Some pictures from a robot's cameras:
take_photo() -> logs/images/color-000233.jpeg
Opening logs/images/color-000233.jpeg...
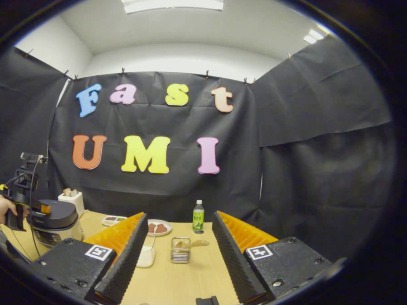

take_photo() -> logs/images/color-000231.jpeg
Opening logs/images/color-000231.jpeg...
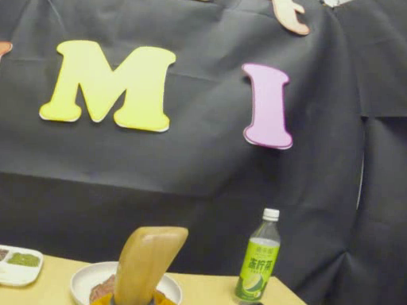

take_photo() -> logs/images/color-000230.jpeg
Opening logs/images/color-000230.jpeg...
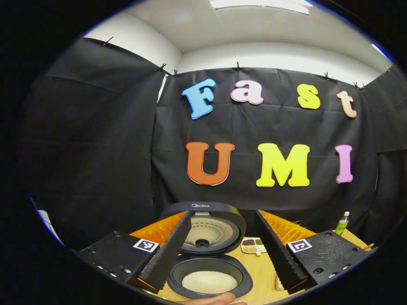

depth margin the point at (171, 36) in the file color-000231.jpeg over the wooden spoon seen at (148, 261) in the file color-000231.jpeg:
65.6 centimeters
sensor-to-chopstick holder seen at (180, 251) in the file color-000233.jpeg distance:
41.0 centimeters
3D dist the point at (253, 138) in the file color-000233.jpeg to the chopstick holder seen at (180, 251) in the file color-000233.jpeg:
108.3 centimeters
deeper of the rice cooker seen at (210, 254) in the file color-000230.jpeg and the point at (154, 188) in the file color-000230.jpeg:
the point at (154, 188) in the file color-000230.jpeg
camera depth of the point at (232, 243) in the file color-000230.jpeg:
29.6 centimeters
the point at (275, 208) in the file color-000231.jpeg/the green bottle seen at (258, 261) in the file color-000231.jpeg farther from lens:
the point at (275, 208) in the file color-000231.jpeg
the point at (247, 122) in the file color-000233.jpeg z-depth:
123.7 centimeters
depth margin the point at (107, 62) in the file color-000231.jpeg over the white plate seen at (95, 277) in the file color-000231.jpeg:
29.7 centimeters
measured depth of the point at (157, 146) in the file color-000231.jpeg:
68.3 centimeters
